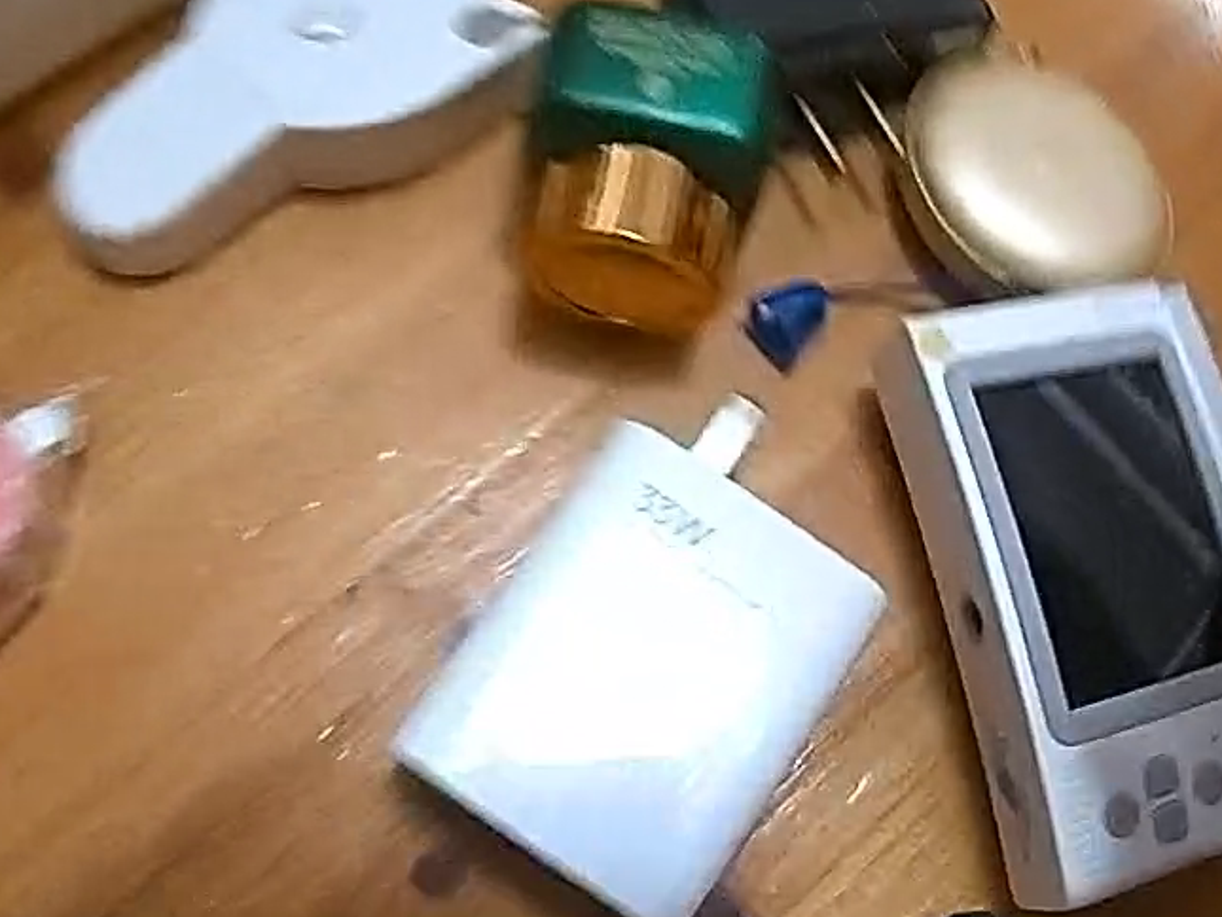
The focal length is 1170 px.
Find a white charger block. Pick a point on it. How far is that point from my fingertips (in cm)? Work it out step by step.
Where the fingertips would meet: pixel (439, 905), depth ~ 13.1 cm
White charger block: pixel (622, 715), depth ~ 14.3 cm
Forward = object depth - fingertip depth = 14.3 - 13.1 = 1.2 cm
Right of the fingertips ~ 2.3 cm
Down from the fingertips ~ -2.1 cm
Straight-line distance = sqrt(forward**2 + right**2 + down**2) = sqrt(1.2**2 + 2.3**2 + (-2.1)**2) = 3.3 cm
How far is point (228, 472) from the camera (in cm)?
18.1
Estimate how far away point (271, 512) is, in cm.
17.9
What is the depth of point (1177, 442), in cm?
15.0
